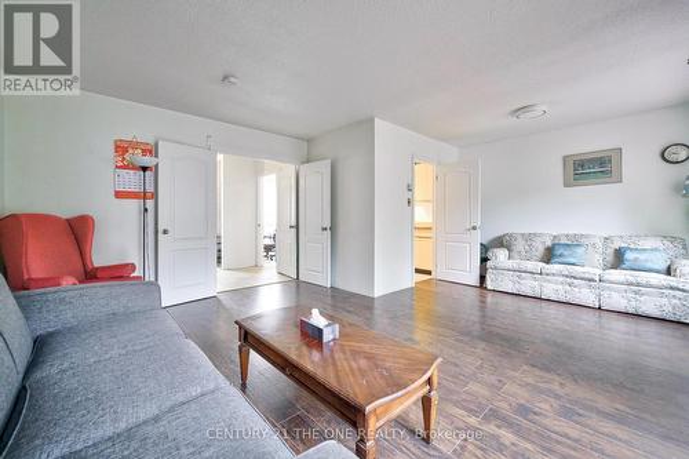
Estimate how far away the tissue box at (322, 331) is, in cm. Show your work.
Endpoints: (299, 328), (339, 333)
Actual size ~ 22.3 cm
Size in the image = sqrt((339 - 299)**2 + (333 - 328)**2) = 40 px
Focal length ~ 290 px
Distance = focal length * actual size / size in the image = 290 * 22.3 / 40 = 161.7 cm
